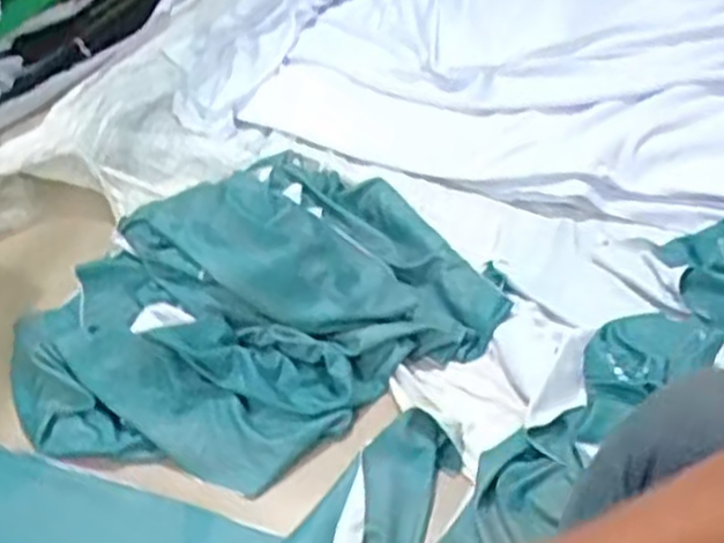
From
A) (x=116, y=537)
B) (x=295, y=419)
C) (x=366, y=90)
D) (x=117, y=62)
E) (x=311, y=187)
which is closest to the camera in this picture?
(x=116, y=537)

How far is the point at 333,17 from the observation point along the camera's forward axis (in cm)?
121.6

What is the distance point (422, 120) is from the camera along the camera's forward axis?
3.487 ft

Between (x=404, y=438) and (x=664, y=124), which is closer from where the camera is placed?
(x=404, y=438)

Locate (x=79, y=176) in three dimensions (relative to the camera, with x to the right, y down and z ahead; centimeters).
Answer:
(-32.0, -10.8, 99.9)

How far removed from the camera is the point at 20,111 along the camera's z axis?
3.643 ft

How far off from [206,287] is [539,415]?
311 millimetres

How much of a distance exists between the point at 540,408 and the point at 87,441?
1.263 feet

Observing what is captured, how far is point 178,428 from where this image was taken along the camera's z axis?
75.2 centimetres

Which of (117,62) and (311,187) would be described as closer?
(311,187)

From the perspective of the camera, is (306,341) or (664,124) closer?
(306,341)

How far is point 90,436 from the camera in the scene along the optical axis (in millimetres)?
754

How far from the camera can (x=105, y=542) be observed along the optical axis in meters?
0.683

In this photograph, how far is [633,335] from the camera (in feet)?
2.570

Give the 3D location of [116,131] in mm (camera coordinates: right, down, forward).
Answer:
(-300, -171, 1078)

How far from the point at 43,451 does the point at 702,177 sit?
2.328ft

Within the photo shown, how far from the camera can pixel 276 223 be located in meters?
0.817

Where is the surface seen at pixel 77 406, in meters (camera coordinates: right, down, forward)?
(-0.246, 0.117, 0.764)

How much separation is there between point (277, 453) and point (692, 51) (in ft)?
2.462

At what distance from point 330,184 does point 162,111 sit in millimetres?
298

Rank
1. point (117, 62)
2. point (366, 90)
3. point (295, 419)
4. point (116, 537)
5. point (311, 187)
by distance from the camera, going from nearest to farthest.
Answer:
point (116, 537) < point (295, 419) < point (311, 187) < point (366, 90) < point (117, 62)

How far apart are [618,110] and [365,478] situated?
0.582 meters

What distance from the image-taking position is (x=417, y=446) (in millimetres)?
729
